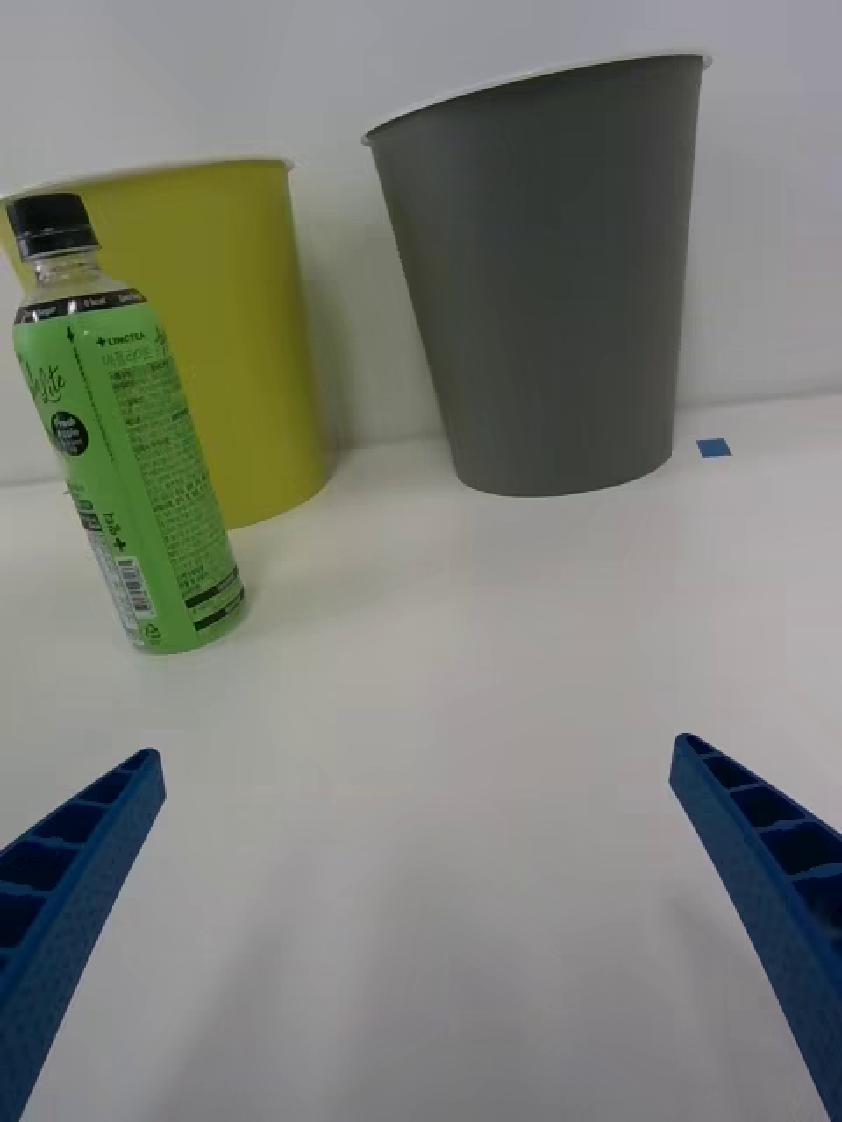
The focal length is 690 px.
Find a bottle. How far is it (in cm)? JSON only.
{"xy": [106, 383], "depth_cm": 28.7}
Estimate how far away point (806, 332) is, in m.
0.538
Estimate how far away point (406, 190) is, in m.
0.398
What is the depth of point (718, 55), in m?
0.465
